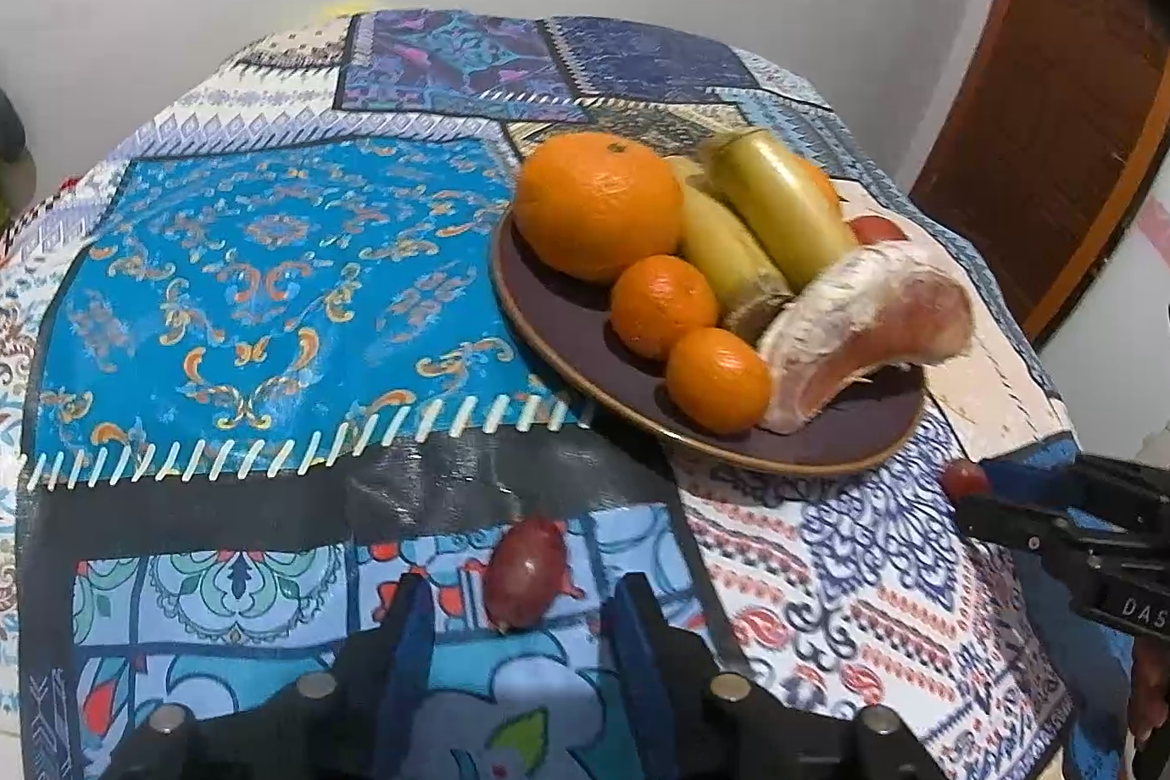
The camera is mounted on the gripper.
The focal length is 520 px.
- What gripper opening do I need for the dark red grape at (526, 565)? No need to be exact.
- The dark red grape at (526, 565) has a width of 20 millimeters.
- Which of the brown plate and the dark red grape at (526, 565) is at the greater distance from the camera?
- Between the brown plate and the dark red grape at (526, 565), the one lying at greater depth is the brown plate.
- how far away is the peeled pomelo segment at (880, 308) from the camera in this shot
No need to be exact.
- Measured from the camera, the peeled pomelo segment at (880, 308) is 138 millimeters away.
